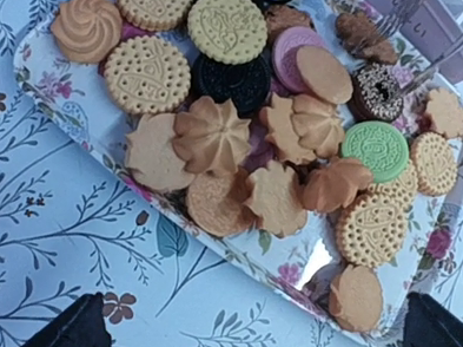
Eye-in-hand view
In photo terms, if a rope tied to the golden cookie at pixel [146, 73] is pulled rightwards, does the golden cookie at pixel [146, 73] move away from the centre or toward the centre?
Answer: Toward the centre.
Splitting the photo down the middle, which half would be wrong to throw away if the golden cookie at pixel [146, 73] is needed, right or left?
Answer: Left.
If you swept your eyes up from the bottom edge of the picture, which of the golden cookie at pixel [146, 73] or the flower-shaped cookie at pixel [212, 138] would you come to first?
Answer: The flower-shaped cookie.
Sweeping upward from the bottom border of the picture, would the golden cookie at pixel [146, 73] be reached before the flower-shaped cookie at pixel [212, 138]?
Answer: No.
